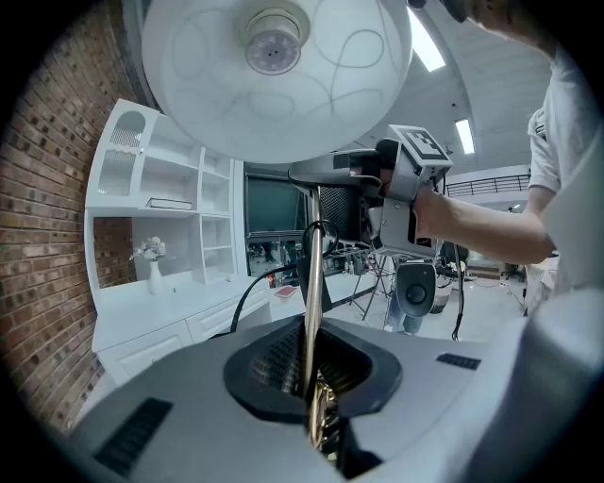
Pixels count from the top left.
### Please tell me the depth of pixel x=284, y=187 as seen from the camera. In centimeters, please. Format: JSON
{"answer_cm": 199.5}

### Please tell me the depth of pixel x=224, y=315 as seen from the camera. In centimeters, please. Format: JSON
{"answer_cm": 60.2}

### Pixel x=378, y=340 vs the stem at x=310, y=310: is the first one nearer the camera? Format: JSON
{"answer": true}

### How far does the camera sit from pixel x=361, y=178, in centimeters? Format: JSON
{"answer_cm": 13.1}

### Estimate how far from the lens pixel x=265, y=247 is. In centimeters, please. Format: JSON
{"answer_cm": 201.3}

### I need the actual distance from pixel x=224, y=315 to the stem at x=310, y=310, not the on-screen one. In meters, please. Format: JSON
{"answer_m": 0.708}

